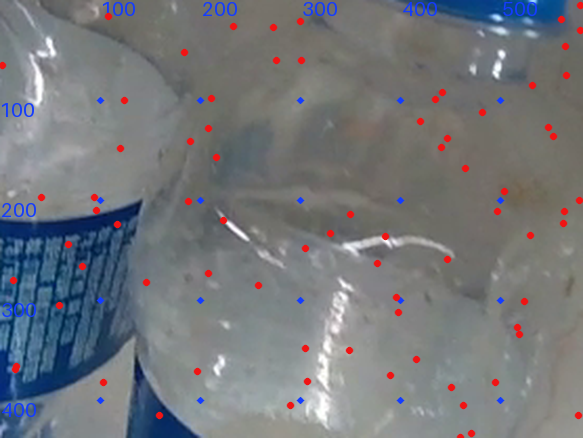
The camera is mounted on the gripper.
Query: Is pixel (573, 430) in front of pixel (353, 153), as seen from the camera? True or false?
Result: False
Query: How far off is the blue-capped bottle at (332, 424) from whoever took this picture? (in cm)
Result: The depth is 9.2 centimeters.
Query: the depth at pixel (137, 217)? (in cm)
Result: I'd say 12.6 centimeters.
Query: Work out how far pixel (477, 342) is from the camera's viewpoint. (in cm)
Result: About 8.8 centimeters from the camera.
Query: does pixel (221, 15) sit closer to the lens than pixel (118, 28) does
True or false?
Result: False
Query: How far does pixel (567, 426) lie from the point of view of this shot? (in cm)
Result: 14.1 centimeters, roughly.
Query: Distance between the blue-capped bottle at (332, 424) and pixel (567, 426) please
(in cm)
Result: 6.7 centimeters
